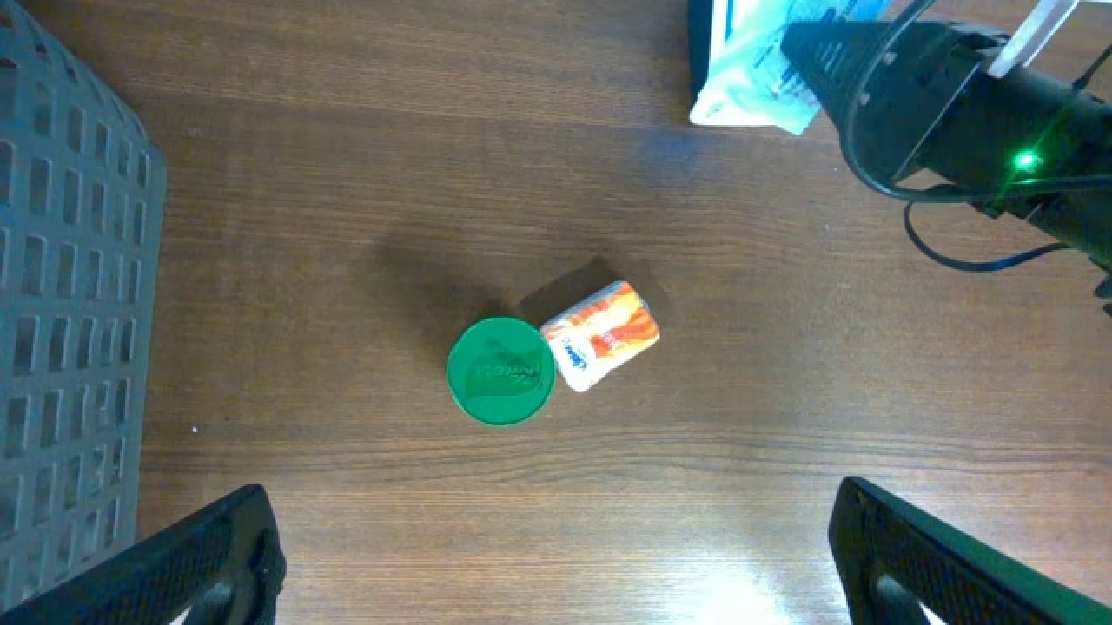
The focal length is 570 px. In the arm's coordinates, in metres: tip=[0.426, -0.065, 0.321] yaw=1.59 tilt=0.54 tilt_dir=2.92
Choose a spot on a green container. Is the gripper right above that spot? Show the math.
Green container: at (499, 358)
Going straight down, the gripper lands at: (498, 395)
Gap right in the picture ≈ -0.001 m
Gap up in the picture ≈ 0.022 m
Picture right, in the arm's axes = (cos(yaw), sin(yaw)) = (cos(1.59), sin(1.59)) = (-0.019, 1.000)
Picture up, in the arm's axes = (-sin(yaw), cos(yaw)) = (-1.000, -0.019)
Move = gap right × picture right + gap up × picture up = -0.001 × (-0.019, 1.000) + 0.022 × (-1.000, -0.019) = (-0.022, -0.001) m
Target = tip + move = (0.426, -0.065) + (-0.022, -0.001) = (0.404, -0.066) m
Distance to move = √((-0.022)² + (-0.001)²) = 0.022 m
Lined up (within 0.02 m)? 0.022 ≥ 0.02, so no
